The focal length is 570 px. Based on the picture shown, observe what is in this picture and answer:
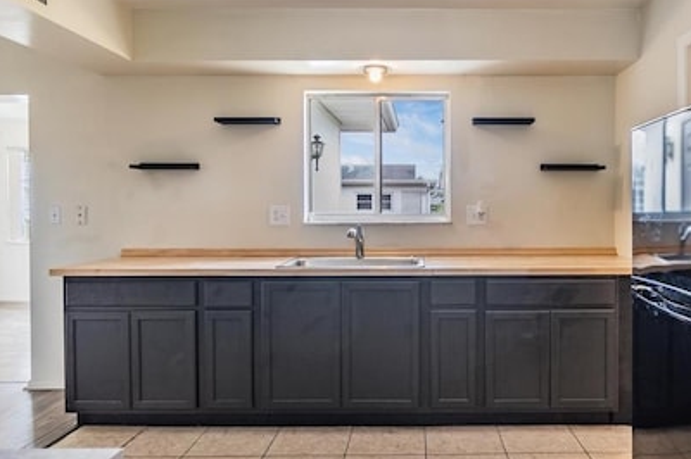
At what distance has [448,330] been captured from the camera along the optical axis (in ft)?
9.80

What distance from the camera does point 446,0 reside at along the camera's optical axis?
3.09 m

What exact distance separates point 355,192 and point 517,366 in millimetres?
1554

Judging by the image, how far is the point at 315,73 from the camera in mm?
3640

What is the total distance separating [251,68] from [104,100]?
1.01 m

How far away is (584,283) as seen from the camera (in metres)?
2.89

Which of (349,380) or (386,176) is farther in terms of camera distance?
(386,176)

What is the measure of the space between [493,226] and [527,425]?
1241mm

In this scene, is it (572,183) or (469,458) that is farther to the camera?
(572,183)

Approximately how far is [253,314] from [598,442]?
6.25 ft

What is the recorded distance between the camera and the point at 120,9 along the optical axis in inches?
132

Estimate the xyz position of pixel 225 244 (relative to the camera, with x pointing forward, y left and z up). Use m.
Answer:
(3.83, 0.75, -0.09)

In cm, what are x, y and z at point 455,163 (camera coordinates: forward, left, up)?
(362, -72, 43)

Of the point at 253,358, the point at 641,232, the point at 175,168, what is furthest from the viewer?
the point at 175,168

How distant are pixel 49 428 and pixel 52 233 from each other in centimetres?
123

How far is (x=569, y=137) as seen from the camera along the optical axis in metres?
3.50

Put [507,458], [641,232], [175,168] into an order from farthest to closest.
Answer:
[175,168] → [507,458] → [641,232]

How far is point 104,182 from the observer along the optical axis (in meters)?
3.88

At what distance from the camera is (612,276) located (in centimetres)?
286

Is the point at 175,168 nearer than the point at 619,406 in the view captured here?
No

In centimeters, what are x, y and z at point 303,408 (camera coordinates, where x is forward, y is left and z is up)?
(310, 21, -95)

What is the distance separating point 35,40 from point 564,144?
3.01m

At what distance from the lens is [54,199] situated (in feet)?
12.8
